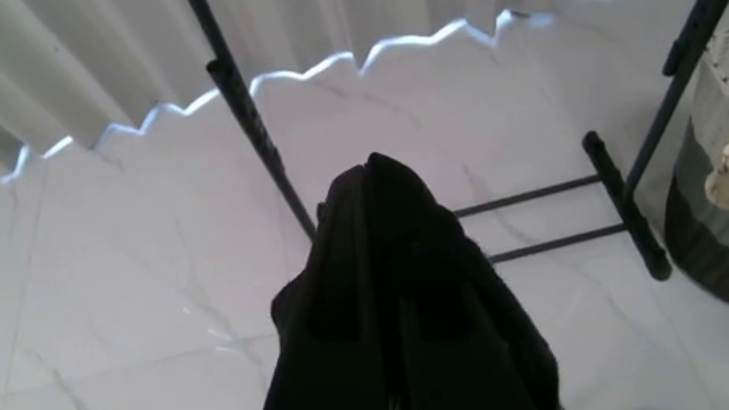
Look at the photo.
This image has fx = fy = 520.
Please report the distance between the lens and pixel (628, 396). ~3.5 ft
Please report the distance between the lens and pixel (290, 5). ~4.6 ft
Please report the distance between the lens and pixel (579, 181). ~4.3 ft
